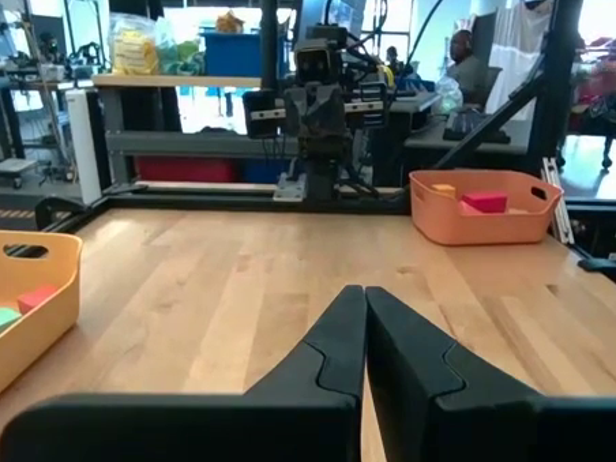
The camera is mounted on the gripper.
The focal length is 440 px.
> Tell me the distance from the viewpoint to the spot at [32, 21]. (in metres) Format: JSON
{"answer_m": 3.83}
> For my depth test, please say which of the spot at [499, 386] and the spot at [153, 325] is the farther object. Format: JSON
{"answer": "spot at [153, 325]"}
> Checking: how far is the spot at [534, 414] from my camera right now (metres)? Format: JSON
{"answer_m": 0.04}
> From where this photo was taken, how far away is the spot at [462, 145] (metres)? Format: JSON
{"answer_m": 0.72}
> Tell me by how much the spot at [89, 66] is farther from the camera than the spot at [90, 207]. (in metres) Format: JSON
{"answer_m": 3.25}
